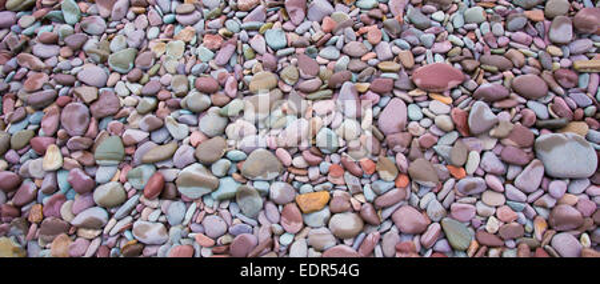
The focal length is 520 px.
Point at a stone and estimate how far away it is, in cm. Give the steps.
Location: (566, 155)
Opposite edges: (535, 144), (596, 166)
Apparent span = sqrt((596 - 535)^2 + (166 - 144)^2) = 65 px
Physical span ≈ 11.5 cm
Depth = focal length * physical span / apparent span = 520 * 11.5 / 65 = 92.0 cm
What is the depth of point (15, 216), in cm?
96.6
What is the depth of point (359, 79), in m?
1.027
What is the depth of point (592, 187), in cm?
92.3
